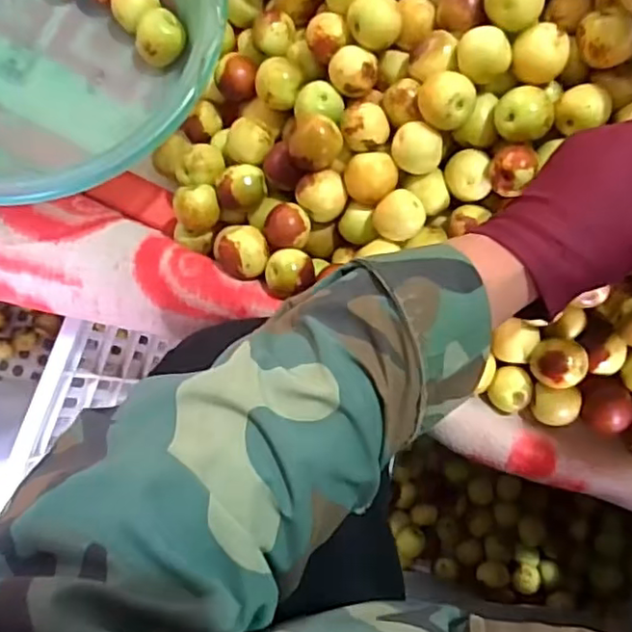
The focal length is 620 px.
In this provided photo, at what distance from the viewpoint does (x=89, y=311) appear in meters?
0.46

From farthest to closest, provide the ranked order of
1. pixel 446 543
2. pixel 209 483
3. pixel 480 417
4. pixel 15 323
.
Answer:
pixel 15 323 → pixel 446 543 → pixel 480 417 → pixel 209 483

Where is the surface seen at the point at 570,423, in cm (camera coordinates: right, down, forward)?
(17.7, 7.5, 42.7)

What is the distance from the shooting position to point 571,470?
1.370ft

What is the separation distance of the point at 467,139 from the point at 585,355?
6.36 inches

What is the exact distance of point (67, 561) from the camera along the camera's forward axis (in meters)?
0.24

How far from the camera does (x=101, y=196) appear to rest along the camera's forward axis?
0.47 metres

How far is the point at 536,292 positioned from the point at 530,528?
0.44 meters

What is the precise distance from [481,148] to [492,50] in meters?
0.06

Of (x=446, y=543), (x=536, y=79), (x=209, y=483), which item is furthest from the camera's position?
(x=446, y=543)

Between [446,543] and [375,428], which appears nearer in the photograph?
[375,428]

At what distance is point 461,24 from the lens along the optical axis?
1.292 ft

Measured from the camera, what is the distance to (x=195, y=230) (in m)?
0.44

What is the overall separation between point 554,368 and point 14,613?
332 mm

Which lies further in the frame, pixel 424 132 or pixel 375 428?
pixel 424 132

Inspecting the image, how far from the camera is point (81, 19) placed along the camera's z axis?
0.50 meters

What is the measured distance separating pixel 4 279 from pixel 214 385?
246 mm

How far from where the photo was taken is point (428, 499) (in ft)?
2.24

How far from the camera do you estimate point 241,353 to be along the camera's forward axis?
291mm

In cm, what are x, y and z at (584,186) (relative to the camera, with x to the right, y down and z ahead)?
(12.9, -6.2, 29.7)

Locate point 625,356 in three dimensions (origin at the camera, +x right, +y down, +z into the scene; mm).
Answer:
(212, 28, 421)

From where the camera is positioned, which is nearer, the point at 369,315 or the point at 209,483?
the point at 209,483

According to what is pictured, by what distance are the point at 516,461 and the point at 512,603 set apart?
0.30 meters
